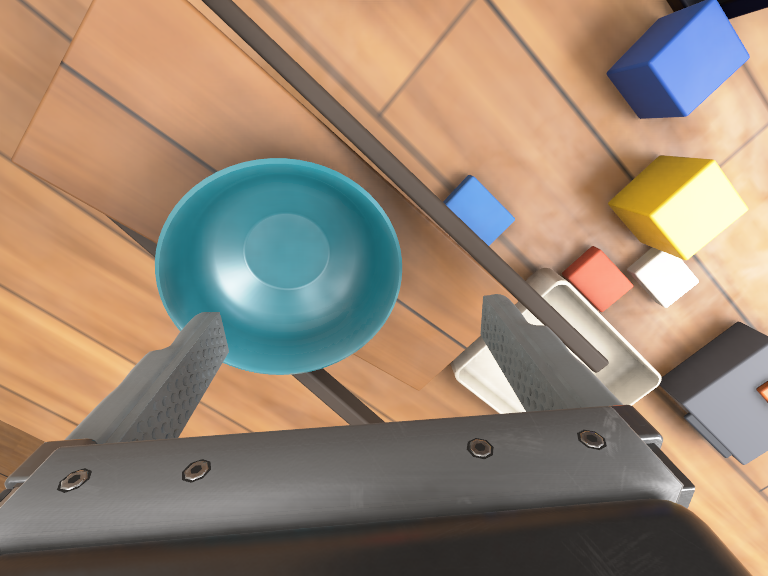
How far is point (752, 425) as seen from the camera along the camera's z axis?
35.2 cm

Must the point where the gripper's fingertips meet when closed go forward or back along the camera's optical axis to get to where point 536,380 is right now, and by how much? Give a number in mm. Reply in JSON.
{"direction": "back", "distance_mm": 51}

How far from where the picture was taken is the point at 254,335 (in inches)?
8.49

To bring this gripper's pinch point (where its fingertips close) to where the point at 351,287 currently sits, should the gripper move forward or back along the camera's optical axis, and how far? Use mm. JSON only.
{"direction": "forward", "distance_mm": 64}

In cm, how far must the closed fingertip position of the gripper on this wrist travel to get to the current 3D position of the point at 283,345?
7.5

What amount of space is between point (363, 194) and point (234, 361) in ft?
0.362

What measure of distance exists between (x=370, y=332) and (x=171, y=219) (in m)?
0.111

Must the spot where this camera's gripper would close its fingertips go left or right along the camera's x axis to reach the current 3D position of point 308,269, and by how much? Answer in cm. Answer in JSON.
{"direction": "left", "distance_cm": 3.3}

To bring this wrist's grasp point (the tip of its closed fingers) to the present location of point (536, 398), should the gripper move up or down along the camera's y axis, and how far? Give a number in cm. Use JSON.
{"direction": "down", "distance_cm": 1.8}

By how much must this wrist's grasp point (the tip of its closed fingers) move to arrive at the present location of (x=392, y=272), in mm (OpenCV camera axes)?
(17, -24, 35)

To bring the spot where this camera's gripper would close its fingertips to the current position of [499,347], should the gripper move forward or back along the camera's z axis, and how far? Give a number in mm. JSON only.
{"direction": "back", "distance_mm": 21}

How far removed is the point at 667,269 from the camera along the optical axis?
0.311 metres

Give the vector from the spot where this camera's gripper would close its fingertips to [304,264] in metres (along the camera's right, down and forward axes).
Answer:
(-0.035, -0.029, 0.059)

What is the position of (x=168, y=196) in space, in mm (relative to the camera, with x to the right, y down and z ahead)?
(-113, -48, 197)

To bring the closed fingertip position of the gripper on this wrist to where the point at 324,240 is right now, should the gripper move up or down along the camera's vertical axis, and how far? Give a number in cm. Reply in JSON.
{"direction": "up", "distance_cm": 4.3}

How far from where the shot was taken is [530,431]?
71 mm

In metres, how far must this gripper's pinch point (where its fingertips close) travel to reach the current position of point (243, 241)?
0.089

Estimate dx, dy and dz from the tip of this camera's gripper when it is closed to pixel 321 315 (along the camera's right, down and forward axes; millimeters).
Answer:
(-26, 1, 67)

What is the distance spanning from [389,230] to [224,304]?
103mm

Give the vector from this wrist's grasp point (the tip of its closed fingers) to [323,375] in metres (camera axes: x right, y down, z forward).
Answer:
(-0.025, 0.040, 0.072)
